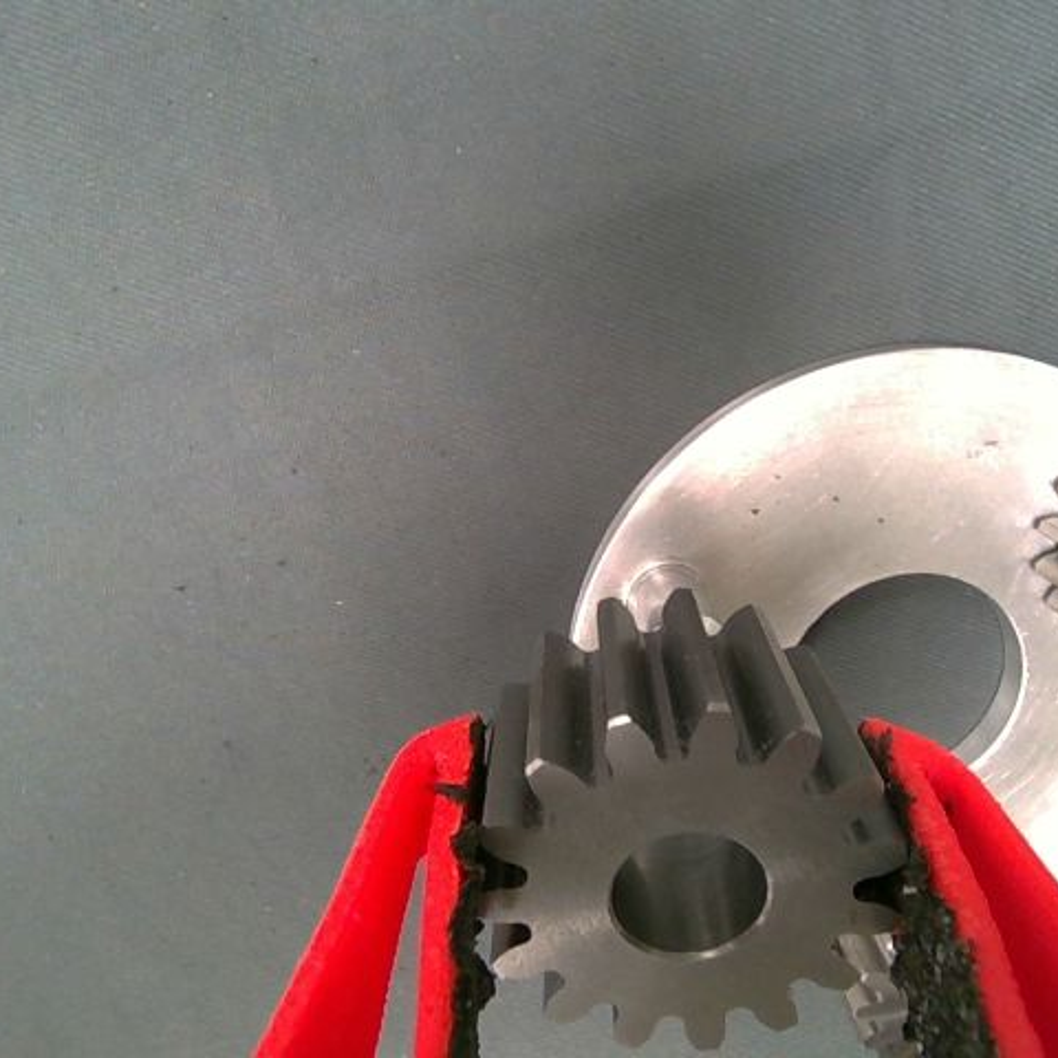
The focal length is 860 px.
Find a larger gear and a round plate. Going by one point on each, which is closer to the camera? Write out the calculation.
Larger gear: at (691, 816), depth: about 7.8 cm
Round plate: at (856, 472), depth: about 16.5 cm
Compare the depths: 7.8 < 16.5
Closer to the camera: larger gear
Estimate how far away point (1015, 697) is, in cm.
18.5
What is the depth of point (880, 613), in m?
0.18
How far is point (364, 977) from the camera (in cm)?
6.5
